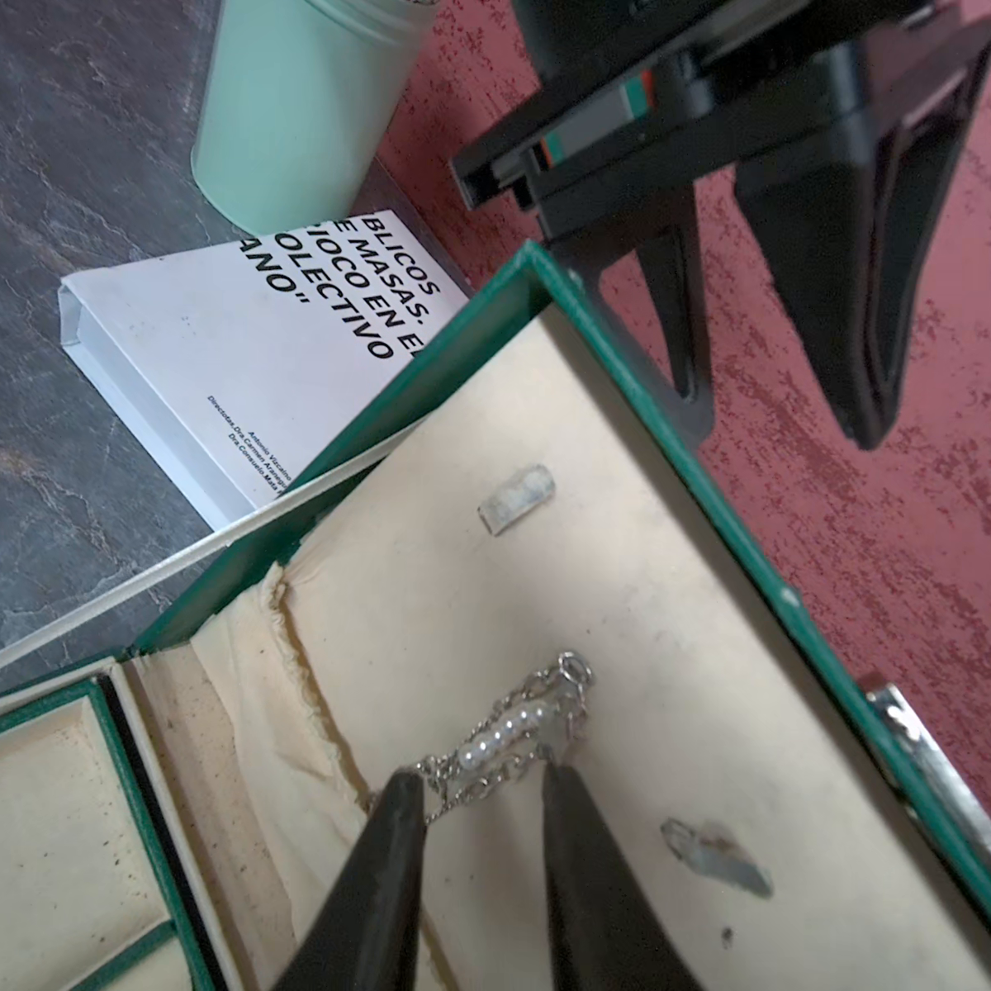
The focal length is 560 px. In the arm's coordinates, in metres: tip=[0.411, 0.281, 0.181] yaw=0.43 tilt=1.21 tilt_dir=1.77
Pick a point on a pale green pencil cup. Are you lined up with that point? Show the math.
Pale green pencil cup: at (313, 64)
Spot straight below the gripper: (310, 864)
Offset right in the image ≈ -0.082 m
Offset up in the image ≈ 0.323 m
Image right, in the arm's axes = (cos(yaw), sin(yaw)) = (cos(0.43), sin(0.43)) = (0.909, 0.417)
Image up, in the arm's axes = (-sin(yaw), cos(yaw)) = (-0.417, 0.909)
Move = offset right × image right + offset up × image up = -0.082 × (0.909, 0.417) + 0.323 × (-0.417, 0.909) = (-0.209, 0.259) m
New position = tip + move = (0.411, 0.281) + (-0.209, 0.259) = (0.202, 0.540) m
Length of the move = √((-0.209)² + 0.259²) = 0.333 m
Lined up (within 0.02 m)? 0.333 ≥ 0.02, so no
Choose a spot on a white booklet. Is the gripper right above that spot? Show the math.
White booklet: at (235, 345)
Spot straight below the gripper: (310, 864)
Offset right in the image ≈ -0.070 m
Offset up in the image ≈ 0.193 m
Image right, in the arm's axes = (cos(yaw), sin(yaw)) = (cos(0.43), sin(0.43)) = (0.909, 0.417)
Image up, in the arm's axes = (-sin(yaw), cos(yaw)) = (-0.417, 0.909)
Move = offset right × image right + offset up × image up = -0.070 × (0.909, 0.417) + 0.193 × (-0.417, 0.909) = (-0.144, 0.146) m
New position = tip + move = (0.411, 0.281) + (-0.144, 0.146) = (0.267, 0.427) m
Length of the move = √((-0.144)² + 0.146²) = 0.205 m
Lined up (within 0.02 m)? 0.205 ≥ 0.02, so no
